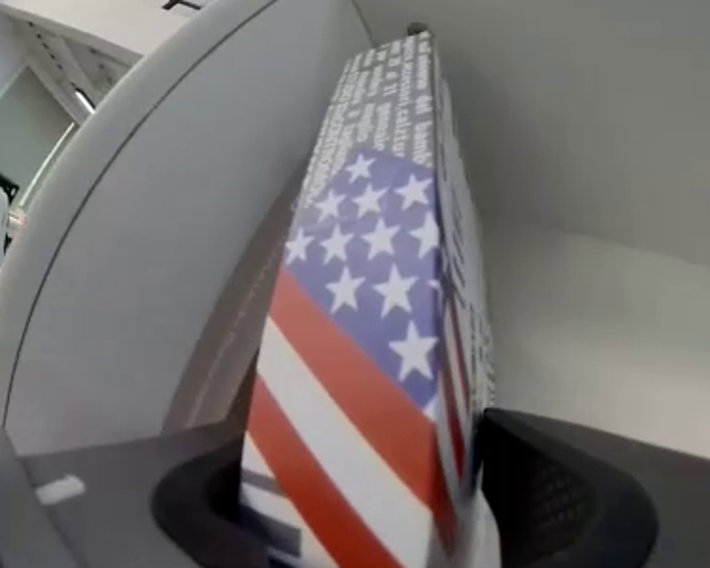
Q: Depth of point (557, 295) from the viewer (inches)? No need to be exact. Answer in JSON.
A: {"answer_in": 8}
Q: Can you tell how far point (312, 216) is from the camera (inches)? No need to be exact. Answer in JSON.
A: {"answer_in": 3}
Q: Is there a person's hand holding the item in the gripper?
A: No, no hand is visible.
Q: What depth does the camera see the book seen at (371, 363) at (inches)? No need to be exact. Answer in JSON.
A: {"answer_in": 2}
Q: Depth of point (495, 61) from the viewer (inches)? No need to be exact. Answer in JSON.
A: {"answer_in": 5}
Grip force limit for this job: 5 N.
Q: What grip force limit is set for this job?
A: The grip force limit is 5 N.
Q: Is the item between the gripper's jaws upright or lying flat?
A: It is standing upright.
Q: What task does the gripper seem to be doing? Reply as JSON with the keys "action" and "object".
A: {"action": "gripping or holding", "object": "box-like item with a stars-and-stripes design"}
